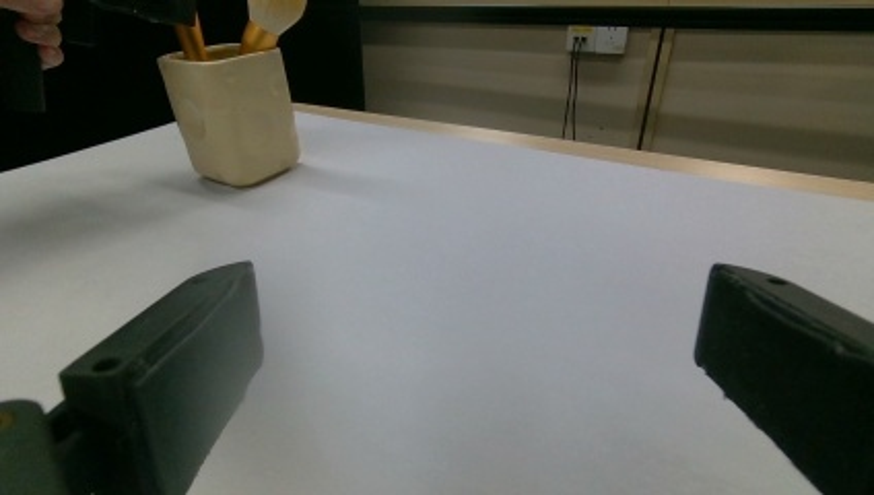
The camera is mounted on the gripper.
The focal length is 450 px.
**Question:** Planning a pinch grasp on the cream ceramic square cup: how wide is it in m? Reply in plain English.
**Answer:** It measures about 0.097 m.

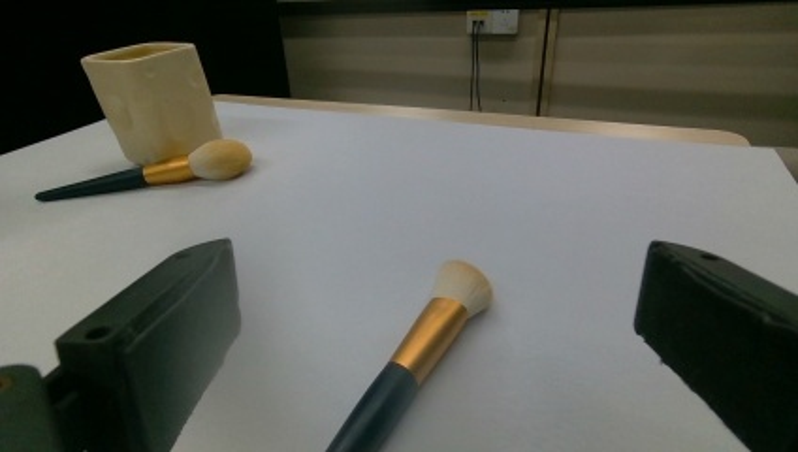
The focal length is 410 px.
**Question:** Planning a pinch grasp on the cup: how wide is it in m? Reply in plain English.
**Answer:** It measures about 0.096 m.

